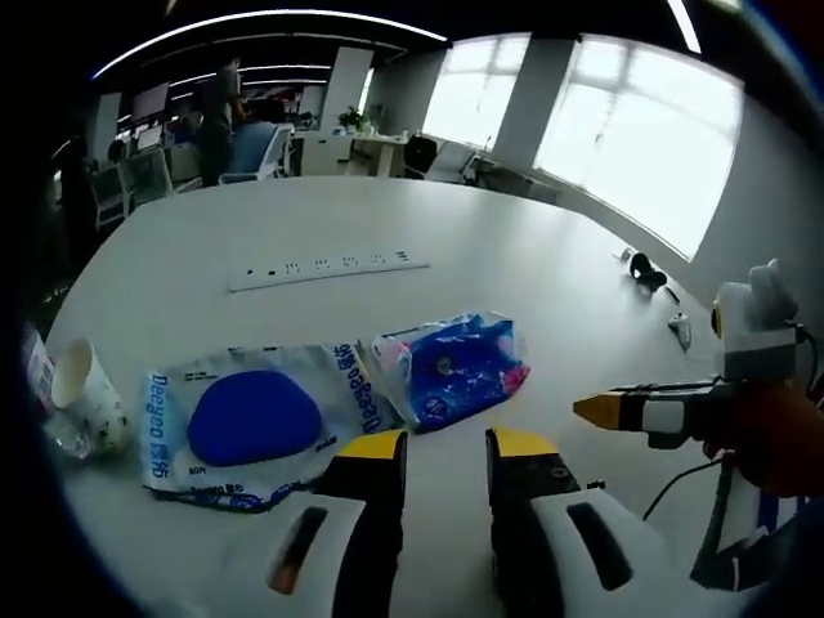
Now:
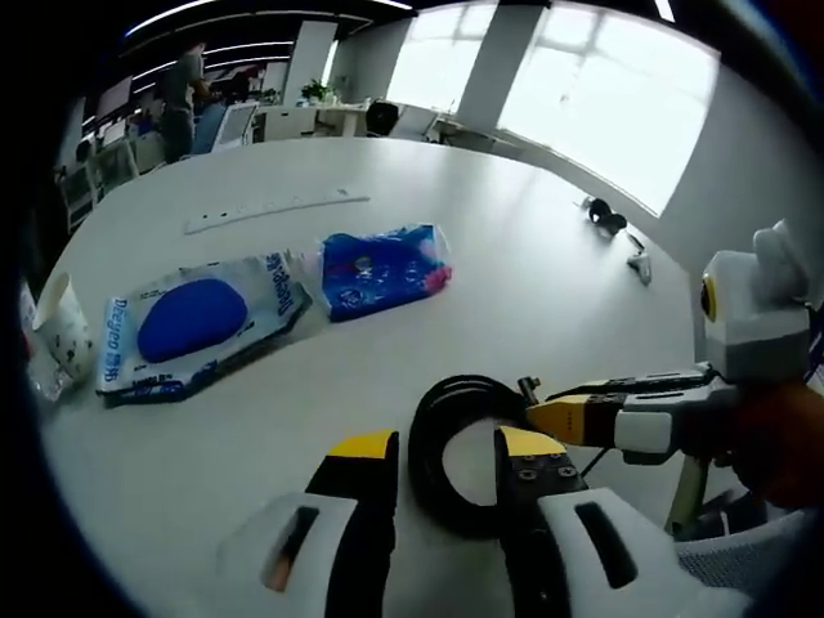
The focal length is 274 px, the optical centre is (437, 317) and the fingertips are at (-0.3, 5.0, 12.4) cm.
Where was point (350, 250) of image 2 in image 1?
[431, 351]
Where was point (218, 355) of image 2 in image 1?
[300, 475]
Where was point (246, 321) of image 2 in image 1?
[324, 432]
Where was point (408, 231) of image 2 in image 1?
[486, 324]
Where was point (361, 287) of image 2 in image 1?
[445, 395]
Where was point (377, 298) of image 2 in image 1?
[462, 406]
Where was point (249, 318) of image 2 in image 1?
[326, 429]
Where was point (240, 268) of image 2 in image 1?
[302, 357]
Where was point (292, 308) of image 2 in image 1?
[382, 427]
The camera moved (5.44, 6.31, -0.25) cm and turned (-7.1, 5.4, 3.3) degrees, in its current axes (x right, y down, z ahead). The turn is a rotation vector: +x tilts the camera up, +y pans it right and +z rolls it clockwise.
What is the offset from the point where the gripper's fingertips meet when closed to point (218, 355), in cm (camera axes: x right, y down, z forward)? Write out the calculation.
Same point in image 1: (300, 475)
Lens distortion: too large to triangulate
Estimated depth ≈ 14.3 cm
Right of the camera ≈ -15.3 cm
Down from the camera ≈ 2.7 cm
Offset = (right, down, depth) - fingertips = (-15.3, 2.7, 14.3) - (-0.3, 5.0, 12.4) = (-15.0, -2.3, 1.9) cm
Is that point where the fingertips would close? no
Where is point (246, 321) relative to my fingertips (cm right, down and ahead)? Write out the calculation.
Same point in image 1: (324, 432)
Lens distortion: too large to triangulate
Estimated depth ≈ 17.4 cm
Right of the camera ≈ -14.8 cm
Down from the camera ≈ 0.3 cm
Offset = (right, down, depth) - fingertips = (-14.8, 0.3, 17.4) - (-0.3, 5.0, 12.4) = (-14.5, -4.7, 5.0) cm
Is that point where the fingertips would close? no
